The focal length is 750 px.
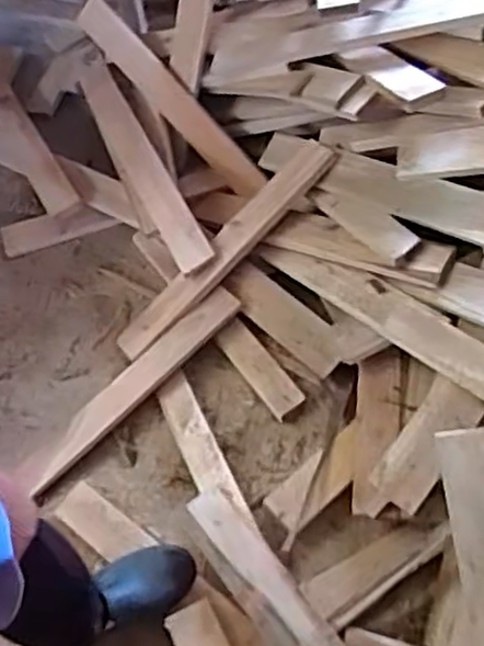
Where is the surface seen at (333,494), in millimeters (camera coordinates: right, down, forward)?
(136, 255, 1169)

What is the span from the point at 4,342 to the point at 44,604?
0.557m

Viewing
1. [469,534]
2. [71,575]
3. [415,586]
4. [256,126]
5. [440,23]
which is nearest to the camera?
[71,575]

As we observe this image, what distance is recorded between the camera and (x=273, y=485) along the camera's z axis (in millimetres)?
1194

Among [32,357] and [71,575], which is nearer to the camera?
[71,575]

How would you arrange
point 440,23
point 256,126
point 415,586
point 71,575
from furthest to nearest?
point 256,126, point 440,23, point 415,586, point 71,575

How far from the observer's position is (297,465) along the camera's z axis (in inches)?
47.55

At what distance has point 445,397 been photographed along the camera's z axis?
1115 mm

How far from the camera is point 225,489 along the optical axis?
1.138 m

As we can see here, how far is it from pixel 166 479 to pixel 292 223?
0.492 metres

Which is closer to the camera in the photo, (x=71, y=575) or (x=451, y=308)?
(x=71, y=575)

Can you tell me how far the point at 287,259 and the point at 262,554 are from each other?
0.492 m

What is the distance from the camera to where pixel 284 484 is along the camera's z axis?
3.903 ft

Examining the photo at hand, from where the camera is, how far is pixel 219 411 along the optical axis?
49.61 inches

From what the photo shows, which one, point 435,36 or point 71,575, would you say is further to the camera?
point 435,36

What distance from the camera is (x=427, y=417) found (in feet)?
3.644

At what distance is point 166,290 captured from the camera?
4.317ft

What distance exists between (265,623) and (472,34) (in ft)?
3.141

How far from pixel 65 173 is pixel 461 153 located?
0.761m

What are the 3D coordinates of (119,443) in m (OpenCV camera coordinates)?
(-0.200, 0.194, 1.223)

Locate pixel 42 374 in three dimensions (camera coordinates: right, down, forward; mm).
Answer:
(-350, 88, 1291)

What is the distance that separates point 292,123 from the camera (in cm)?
140.3

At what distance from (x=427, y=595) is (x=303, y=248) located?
56.5 cm
